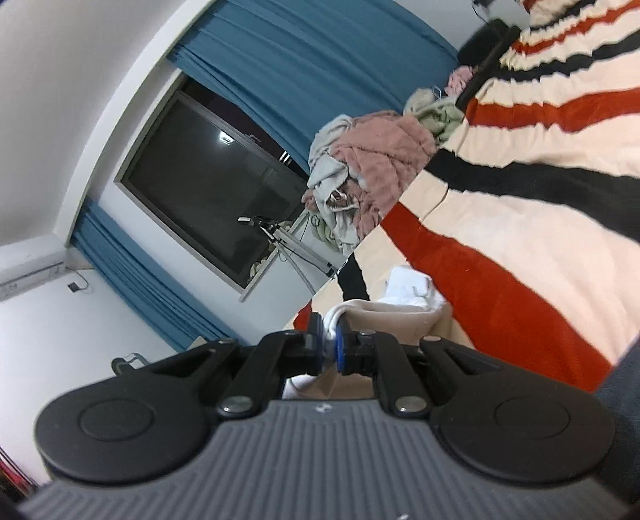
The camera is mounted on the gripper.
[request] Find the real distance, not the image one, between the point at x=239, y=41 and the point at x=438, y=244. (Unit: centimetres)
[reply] Close to 202.7 cm.
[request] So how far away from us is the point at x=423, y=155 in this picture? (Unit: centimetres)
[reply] The camera is 129.9 cm from the point at x=423, y=155.
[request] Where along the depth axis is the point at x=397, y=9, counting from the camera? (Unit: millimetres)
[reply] Close to 1571 mm.
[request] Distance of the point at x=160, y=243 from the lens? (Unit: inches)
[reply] Depth: 80.6 in.
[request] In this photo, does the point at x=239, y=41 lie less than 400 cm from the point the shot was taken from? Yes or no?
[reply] Yes.
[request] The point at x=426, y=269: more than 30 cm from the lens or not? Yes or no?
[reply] Yes.
